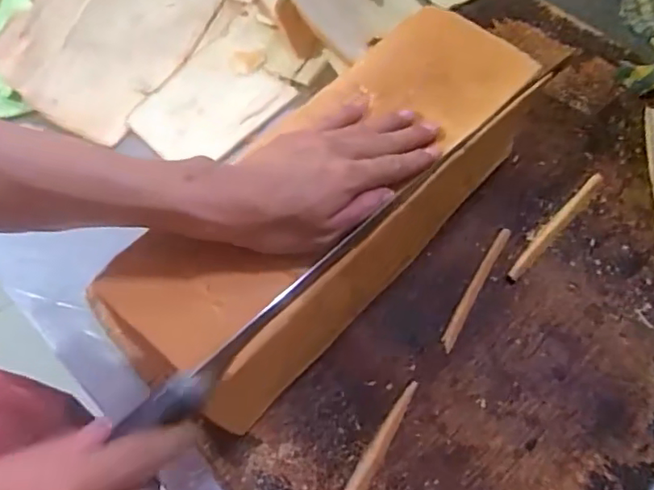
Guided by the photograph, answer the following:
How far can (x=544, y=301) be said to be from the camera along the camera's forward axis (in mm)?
507

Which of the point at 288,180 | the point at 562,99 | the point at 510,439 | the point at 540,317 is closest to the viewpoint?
the point at 288,180

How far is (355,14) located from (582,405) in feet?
1.524

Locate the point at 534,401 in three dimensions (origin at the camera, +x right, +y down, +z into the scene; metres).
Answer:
(0.167, 0.127, 0.469)

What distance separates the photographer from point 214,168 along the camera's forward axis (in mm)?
388

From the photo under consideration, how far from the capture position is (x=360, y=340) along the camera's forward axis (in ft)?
1.622

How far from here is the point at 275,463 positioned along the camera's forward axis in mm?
452

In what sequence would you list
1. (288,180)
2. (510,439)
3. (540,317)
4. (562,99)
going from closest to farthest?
(288,180), (510,439), (540,317), (562,99)

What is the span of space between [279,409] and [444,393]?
5.34 inches

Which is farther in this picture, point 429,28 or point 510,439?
point 429,28

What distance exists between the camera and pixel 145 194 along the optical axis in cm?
36.3

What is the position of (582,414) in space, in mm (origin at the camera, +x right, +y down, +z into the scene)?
(203, 135, 462)

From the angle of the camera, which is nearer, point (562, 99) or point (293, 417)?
point (293, 417)

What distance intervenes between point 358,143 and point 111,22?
37.2cm

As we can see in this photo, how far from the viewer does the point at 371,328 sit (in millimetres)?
498

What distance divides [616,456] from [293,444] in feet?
0.819

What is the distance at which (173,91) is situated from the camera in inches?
25.14

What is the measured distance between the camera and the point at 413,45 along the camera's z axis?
0.514 meters

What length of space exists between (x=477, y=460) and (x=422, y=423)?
0.160 feet

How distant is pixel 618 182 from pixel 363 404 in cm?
33.2

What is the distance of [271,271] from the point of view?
39.4 centimetres

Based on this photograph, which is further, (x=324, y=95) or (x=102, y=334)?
(x=102, y=334)

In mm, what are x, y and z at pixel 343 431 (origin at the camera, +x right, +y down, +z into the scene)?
(14, 149, 463)
